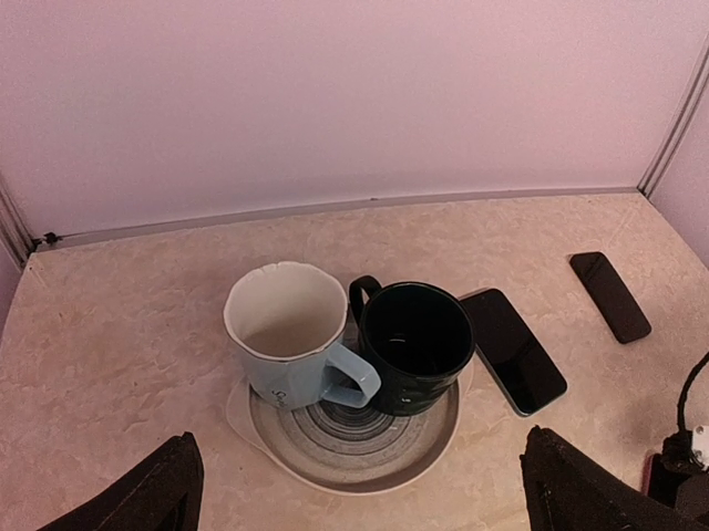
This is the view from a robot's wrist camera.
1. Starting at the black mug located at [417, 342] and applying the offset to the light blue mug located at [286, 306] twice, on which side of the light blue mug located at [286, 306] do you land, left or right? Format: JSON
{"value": "left"}
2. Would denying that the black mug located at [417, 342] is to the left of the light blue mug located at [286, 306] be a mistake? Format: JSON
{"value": "no"}
